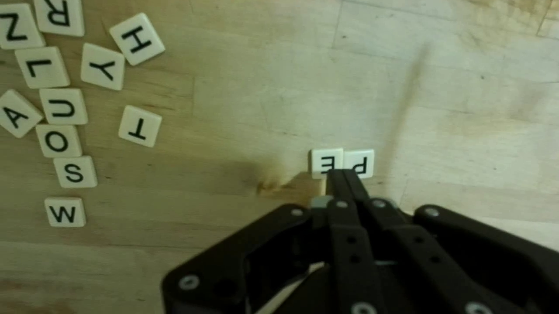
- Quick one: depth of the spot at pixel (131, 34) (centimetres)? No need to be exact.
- 15 centimetres
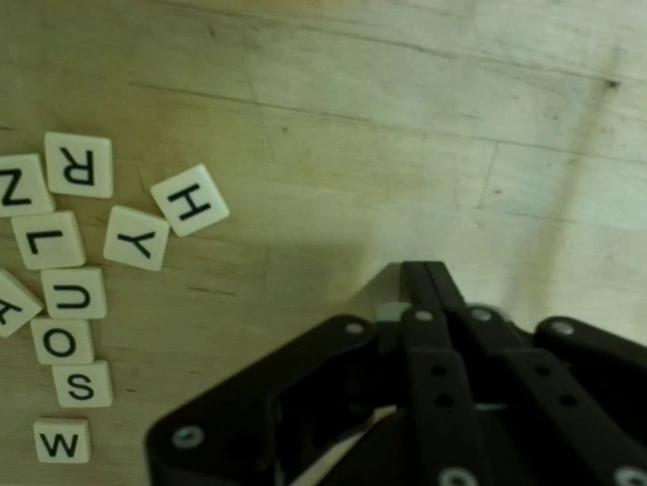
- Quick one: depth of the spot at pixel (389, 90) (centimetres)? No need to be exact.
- 15 centimetres
